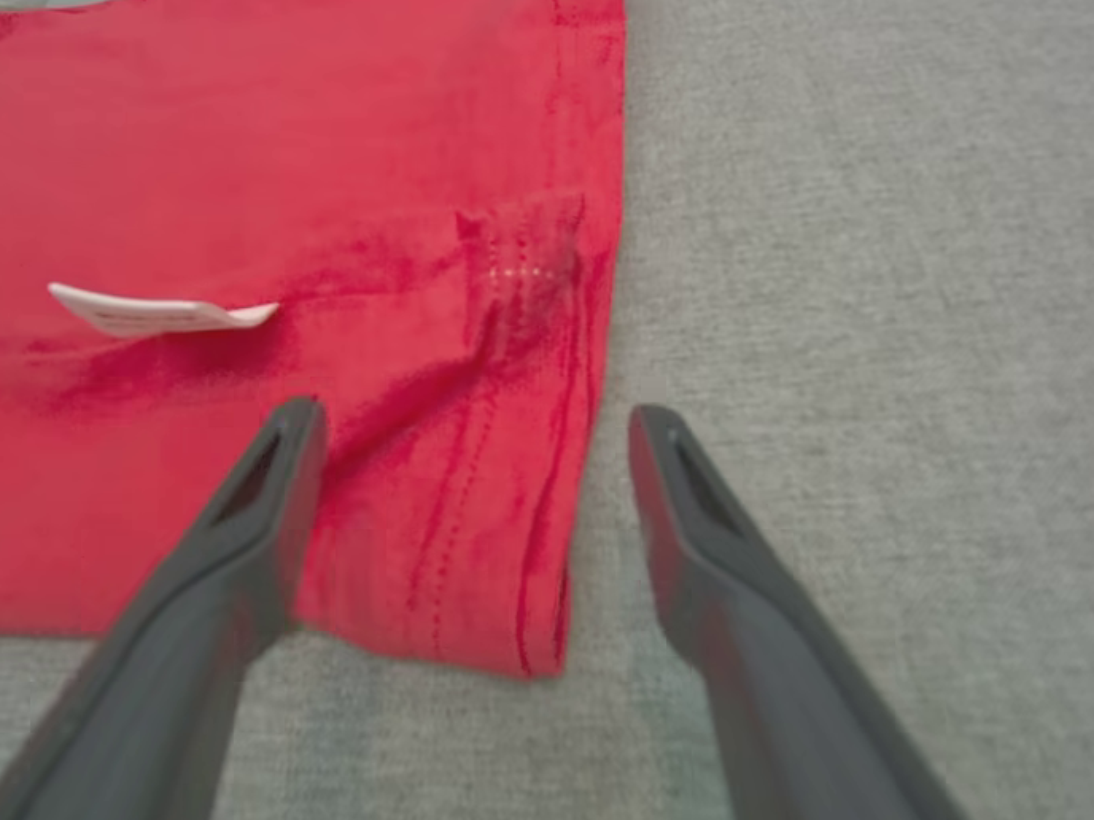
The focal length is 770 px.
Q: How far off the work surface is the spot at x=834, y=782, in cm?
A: About 5.2 centimetres.
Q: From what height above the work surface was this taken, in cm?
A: About 12.4 centimetres.
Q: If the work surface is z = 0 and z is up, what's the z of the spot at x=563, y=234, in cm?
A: About 1.5 centimetres.
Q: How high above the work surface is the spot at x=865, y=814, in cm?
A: About 5.3 centimetres.
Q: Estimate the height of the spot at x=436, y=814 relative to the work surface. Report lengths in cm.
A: About 0.0 centimetres.
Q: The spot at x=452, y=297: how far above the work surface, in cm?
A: About 1.5 centimetres.
